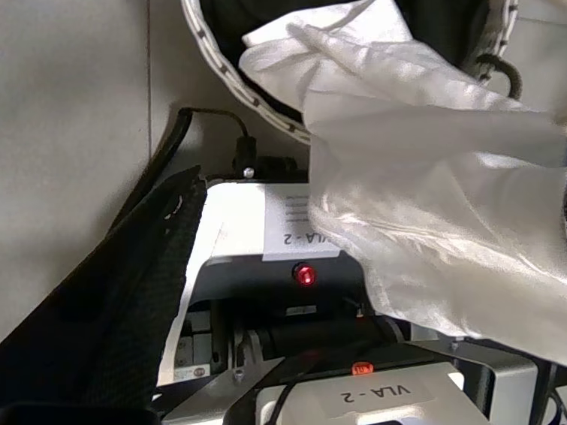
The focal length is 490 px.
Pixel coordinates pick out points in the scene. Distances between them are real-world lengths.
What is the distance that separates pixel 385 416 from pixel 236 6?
1.319 feet

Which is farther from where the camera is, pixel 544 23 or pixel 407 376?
pixel 544 23

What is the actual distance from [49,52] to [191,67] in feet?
0.653

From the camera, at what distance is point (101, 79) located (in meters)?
0.773

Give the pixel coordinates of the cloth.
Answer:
[447,227]

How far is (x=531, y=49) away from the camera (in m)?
0.948

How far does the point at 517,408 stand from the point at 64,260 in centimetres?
68.7

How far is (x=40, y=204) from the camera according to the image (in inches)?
31.27

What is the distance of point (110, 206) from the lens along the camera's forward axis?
0.817 metres

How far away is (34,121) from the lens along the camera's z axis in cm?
76.7

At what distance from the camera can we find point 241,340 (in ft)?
1.745

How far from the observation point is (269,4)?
0.483 metres

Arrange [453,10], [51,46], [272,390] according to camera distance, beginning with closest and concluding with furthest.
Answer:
1. [272,390]
2. [453,10]
3. [51,46]

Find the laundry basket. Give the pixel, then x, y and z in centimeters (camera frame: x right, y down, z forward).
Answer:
(199, 25), at (-7.8, -17.6, 46.7)

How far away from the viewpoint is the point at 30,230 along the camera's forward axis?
79.9cm

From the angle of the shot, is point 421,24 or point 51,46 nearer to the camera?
point 421,24

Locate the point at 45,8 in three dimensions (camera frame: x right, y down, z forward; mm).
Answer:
(-338, -293, 737)

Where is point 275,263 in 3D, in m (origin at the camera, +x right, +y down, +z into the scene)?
(-0.007, 0.059, 0.567)

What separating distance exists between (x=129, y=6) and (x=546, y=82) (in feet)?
2.675
